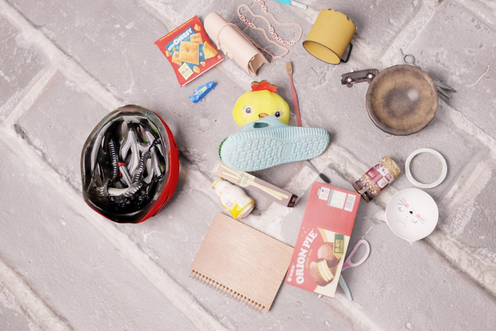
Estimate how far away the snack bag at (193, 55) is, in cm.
111.8
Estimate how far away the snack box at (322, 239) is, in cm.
99.7
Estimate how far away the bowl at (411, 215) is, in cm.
100.2
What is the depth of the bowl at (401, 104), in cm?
102.4
